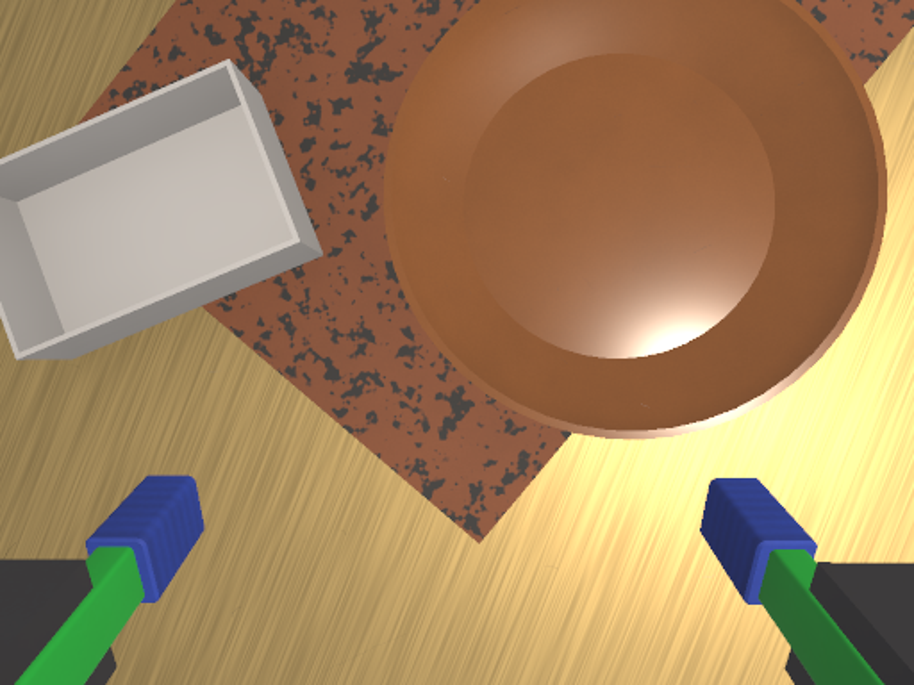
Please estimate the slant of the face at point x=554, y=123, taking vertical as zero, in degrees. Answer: 90°
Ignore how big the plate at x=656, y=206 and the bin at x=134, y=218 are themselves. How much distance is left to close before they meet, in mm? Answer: 26 mm
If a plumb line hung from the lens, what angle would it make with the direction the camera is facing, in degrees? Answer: 4°
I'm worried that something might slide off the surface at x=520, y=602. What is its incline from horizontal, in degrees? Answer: 0°
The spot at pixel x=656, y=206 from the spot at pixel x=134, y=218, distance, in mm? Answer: 176 mm
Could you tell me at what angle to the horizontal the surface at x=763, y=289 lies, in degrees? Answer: 29°
